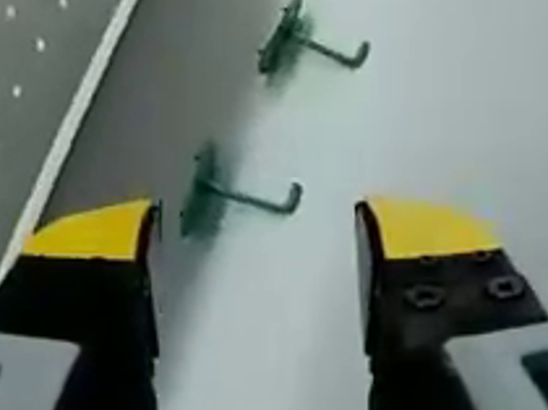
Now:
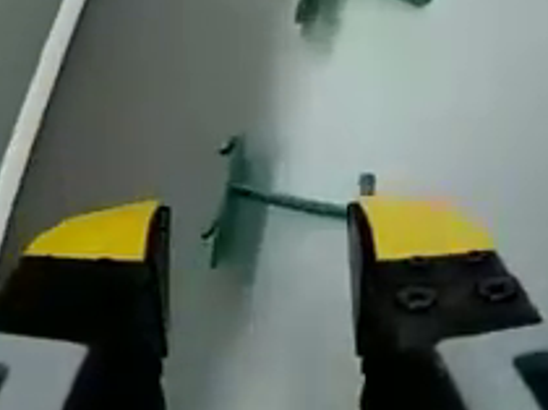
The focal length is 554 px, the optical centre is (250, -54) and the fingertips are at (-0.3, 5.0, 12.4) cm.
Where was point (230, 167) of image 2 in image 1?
[198, 166]
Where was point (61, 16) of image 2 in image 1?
[75, 104]
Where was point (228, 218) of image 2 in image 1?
[196, 209]
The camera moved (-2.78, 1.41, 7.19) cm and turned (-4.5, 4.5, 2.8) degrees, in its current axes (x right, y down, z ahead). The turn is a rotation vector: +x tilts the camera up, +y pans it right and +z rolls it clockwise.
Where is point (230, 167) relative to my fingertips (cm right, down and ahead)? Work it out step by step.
Match in image 1: (198, 166)
Lens distortion: large, but it mostly cancels out here
With the camera's turn undone = (198, 166) rotated by (4.5, -4.5, -2.8) degrees = (165, 122)
Shift in x = 165 − 230 = -65 px
Pixels from centre = 165 − 250 = -85 px
Depth = (focal length × move right − pixels from centre × move ahead) / shift = (554 × (-2.78) − (-85) × 7.19) / (-65) = (-1540.12 − (-611.15)) / (-65) = -928.97 / (-65) = 14.3 cm
Right of the camera ≈ -0.6 cm
Down from the camera ≈ 6.0 cm
From the fingertips = (right, down, depth) − fingertips = (-0.6, 6.0, 14.3) − (-0.3, 5.0, 12.4) = (-0.3, 1.0, 1.9) cm
If I closed now, would that point be between the fingertips? no
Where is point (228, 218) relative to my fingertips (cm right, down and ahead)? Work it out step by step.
Match in image 1: (196, 209)
Lens distortion: large, but it mostly cancels out here
With the camera's turn undone = (196, 209) rotated by (4.5, -4.5, -2.8) degrees = (166, 163)
Shift in x = 166 − 228 = -62 px
Pixels from centre = 166 − 250 = -84 px
Depth = (focal length × move right − pixels from centre × move ahead) / shift = (554 × (-2.78) − (-84) × 7.19) / (-62) = (-1540.12 − (-603.96)) / (-62) = -936.16 / (-62) = 15.1 cm
Right of the camera ≈ -0.7 cm
Down from the camera ≈ 8.1 cm
From the fingertips = (right, down, depth) − fingertips = (-0.7, 8.1, 15.1) − (-0.3, 5.0, 12.4) = (-0.4, 3.1, 2.7) cm
If I closed now, would that point be between the fingertips? no
